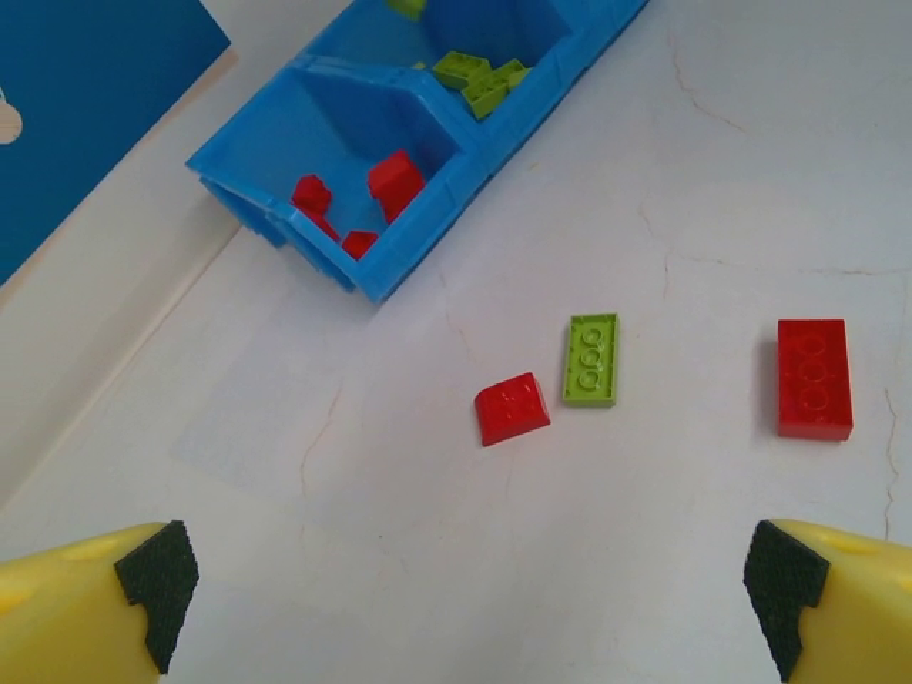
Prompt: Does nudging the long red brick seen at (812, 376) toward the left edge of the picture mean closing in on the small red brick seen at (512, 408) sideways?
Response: Yes.

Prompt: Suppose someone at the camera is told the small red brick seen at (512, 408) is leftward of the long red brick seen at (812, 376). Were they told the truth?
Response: Yes.

